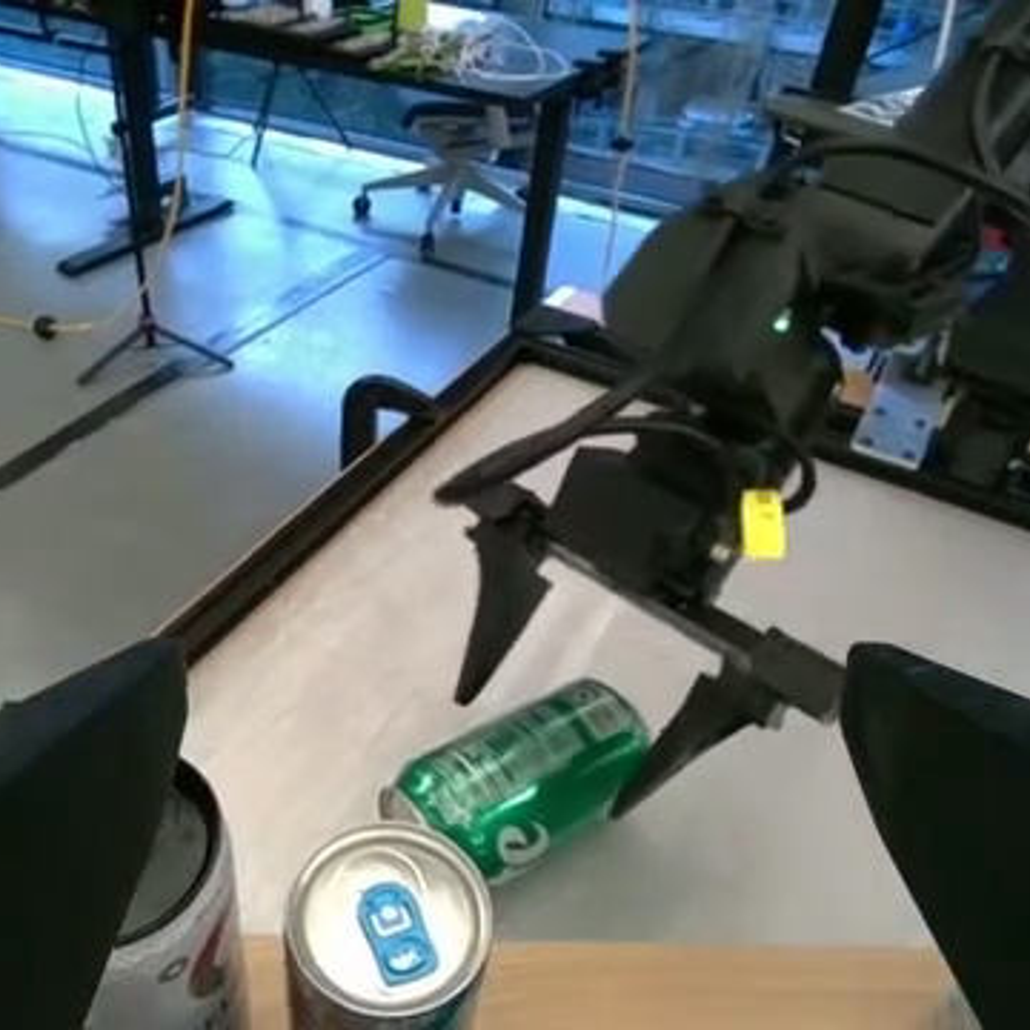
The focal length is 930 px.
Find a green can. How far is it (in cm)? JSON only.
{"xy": [530, 771], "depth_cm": 40.2}
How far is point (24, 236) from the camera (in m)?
3.00
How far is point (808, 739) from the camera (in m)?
0.50
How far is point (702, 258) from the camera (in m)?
0.32
